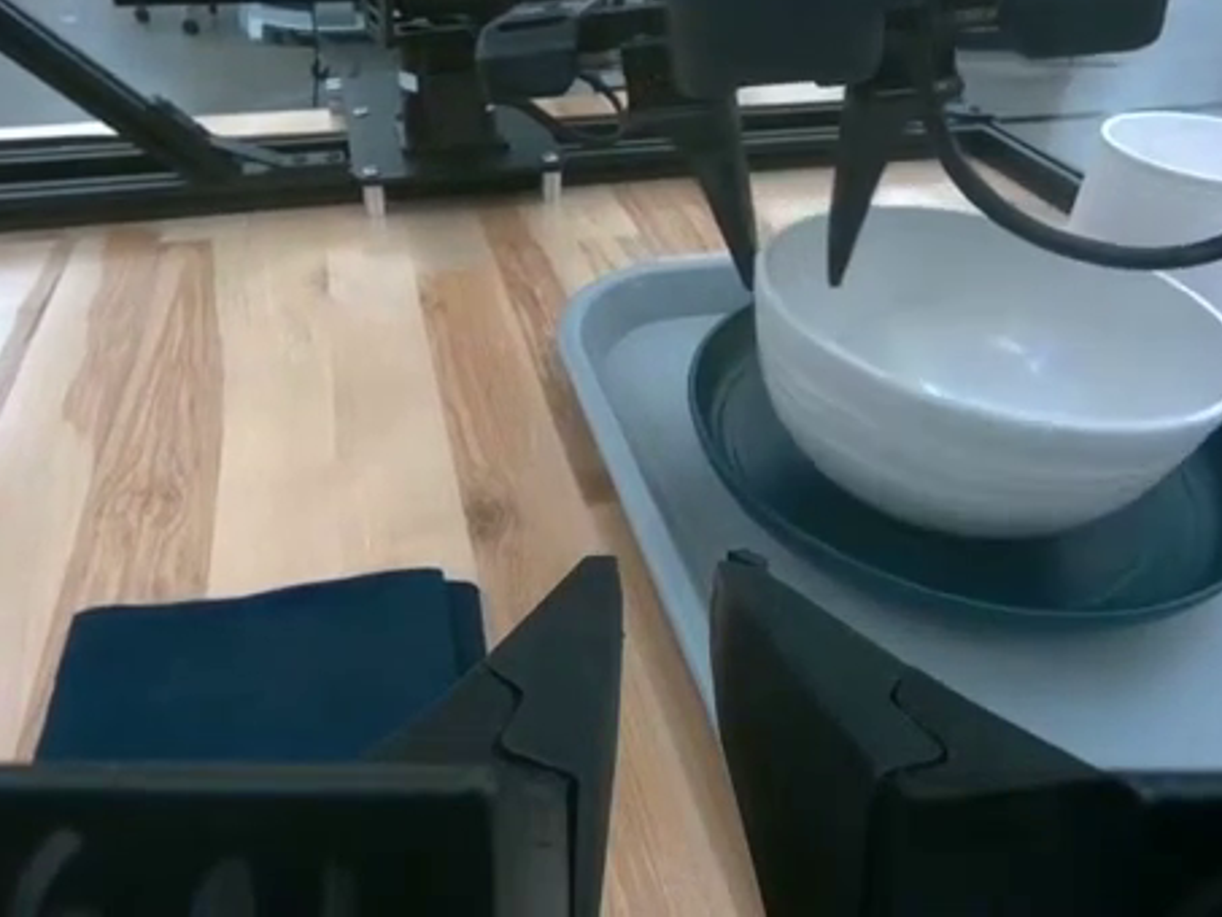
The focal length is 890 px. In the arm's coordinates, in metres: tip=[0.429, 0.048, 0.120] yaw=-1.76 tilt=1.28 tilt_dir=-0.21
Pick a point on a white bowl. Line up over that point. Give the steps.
White bowl: at (996, 376)
Going straight down, the gripper lands: below the picture
Offset right in the picture ≈ 0.157 m
Offset up in the picture ≈ 0.211 m
Picture right, in the arm's axes = (cos(yaw), sin(yaw)) = (cos(-1.76), sin(-1.76)) = (-0.188, -0.982)
Picture up, in the arm's axes = (-sin(yaw), cos(yaw)) = (0.982, -0.188)
Move = offset right * picture right + offset up * picture up = 0.157 * (-0.188, -0.982) + 0.211 * (0.982, -0.188) = (0.178, -0.194) m
Target = tip + move = (0.429, 0.048) + (0.178, -0.194) = (0.607, -0.146) m
Length of the move = sqrt(0.178^2 + (-0.194)^2) = 0.263 m
Lined up already (within 0.02 m)? 0.263 >= 0.02, so no
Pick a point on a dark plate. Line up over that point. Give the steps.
Dark plate: at (1185, 529)
Going straight down, the gripper lands: below the picture
Offset right in the picture ≈ 0.199 m
Offset up in the picture ≈ 0.139 m
Picture right, in the arm's axes = (cos(yaw), sin(yaw)) = (cos(-1.76), sin(-1.76)) = (-0.188, -0.982)
Picture up, in the arm's axes = (-sin(yaw), cos(yaw)) = (0.982, -0.188)
Move = offset right * picture right + offset up * picture up = 0.199 * (-0.188, -0.982) + 0.139 * (0.982, -0.188) = (0.099, -0.222) m
Target = tip + move = (0.429, 0.048) + (0.099, -0.222) = (0.528, -0.174) m
Length of the move = sqrt(0.099^2 + (-0.222)^2) = 0.243 m
Lined up already (within 0.02 m)? 0.243 >= 0.02, so no
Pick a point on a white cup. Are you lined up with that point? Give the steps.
White cup: at (1212, 176)
Going straight down, the gripper lands: below the picture
Offset right in the picture ≈ 0.252 m
Offset up in the picture ≈ 0.274 m
Picture right, in the arm's axes = (cos(yaw), sin(yaw)) = (cos(-1.76), sin(-1.76)) = (-0.188, -0.982)
Picture up, in the arm's axes = (-sin(yaw), cos(yaw)) = (0.982, -0.188)
Move = offset right * picture right + offset up * picture up = 0.252 * (-0.188, -0.982) + 0.274 * (0.982, -0.188) = (0.222, -0.299) m
Target = tip + move = (0.429, 0.048) + (0.222, -0.299) = (0.651, -0.251) m
Length of the move = sqrt(0.222^2 + (-0.299)^2) = 0.372 m
Lined up (within 0.02 m)? 0.372 >= 0.02, so no
